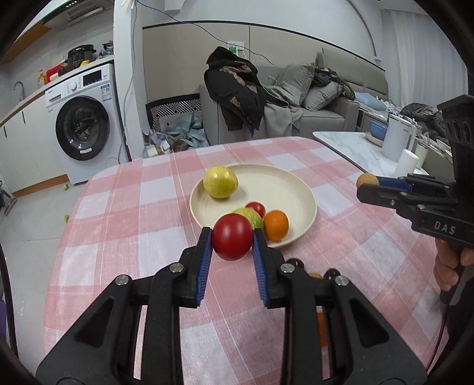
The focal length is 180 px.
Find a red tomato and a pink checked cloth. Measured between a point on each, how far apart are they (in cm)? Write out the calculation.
Red tomato: at (233, 233), depth: about 10.8 cm
Pink checked cloth: at (132, 224), depth: about 25.9 cm
Gap across the image: about 16.5 cm
Depth gap = 25.9 - 10.8 = 15.1 cm
Distance = sqrt(gap across the image^2 + depth gap^2) = sqrt(16.5^2 + 15.1^2) = 22.4 cm
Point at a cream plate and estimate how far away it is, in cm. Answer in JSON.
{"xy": [277, 189], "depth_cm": 32.8}
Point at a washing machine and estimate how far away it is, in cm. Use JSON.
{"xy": [96, 106], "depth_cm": 86.8}
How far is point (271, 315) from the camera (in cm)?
15.4
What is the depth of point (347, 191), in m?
0.325
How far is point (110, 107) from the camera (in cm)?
94.5
